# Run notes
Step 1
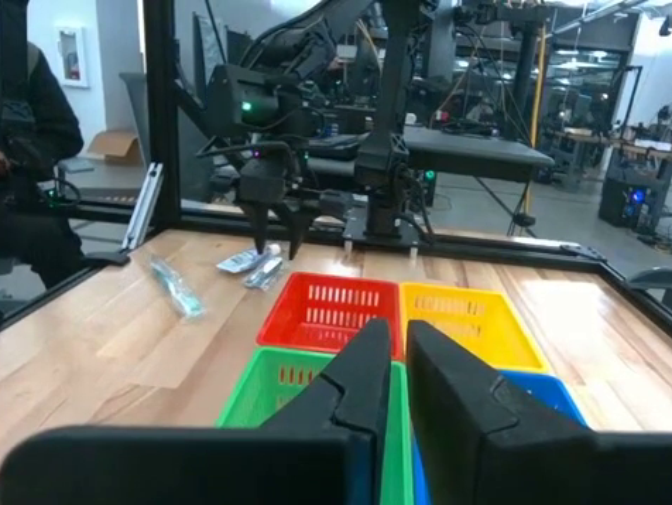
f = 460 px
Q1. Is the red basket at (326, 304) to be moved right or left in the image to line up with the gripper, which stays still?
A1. right

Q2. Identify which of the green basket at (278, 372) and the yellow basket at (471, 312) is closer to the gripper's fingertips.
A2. the green basket

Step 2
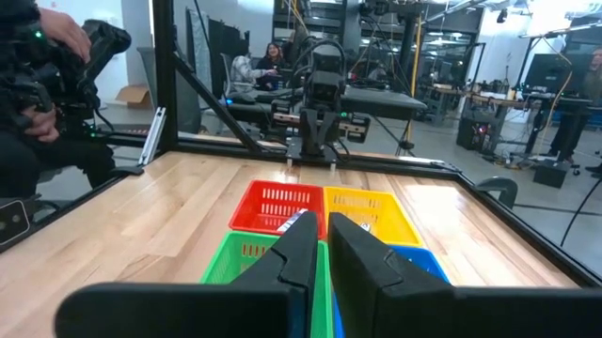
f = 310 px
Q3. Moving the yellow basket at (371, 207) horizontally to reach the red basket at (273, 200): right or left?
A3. left

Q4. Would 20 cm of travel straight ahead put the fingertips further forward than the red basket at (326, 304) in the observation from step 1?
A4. nope

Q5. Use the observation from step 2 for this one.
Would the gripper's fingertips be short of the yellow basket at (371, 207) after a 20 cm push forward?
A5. yep

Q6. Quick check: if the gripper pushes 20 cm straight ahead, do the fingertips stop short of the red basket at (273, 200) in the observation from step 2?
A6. yep

